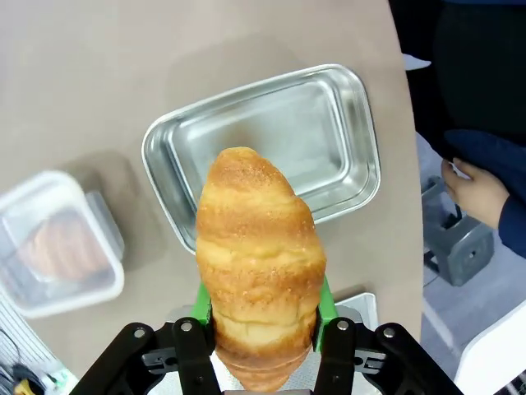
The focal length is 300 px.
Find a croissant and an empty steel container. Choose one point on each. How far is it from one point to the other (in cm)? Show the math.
Croissant: at (256, 230), depth ≈ 10.3 cm
Empty steel container: at (329, 132), depth ≈ 28.0 cm
Difference in the image plane ≈ 10.3 cm
Depth difference = 28.0 − 10.3 = 17.7 cm
Distance = √(difference in the image plane² + depth difference²) = √(10.3² + 17.7²) = 20.5 cm
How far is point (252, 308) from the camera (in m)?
0.10
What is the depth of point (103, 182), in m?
0.28
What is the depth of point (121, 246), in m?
0.26
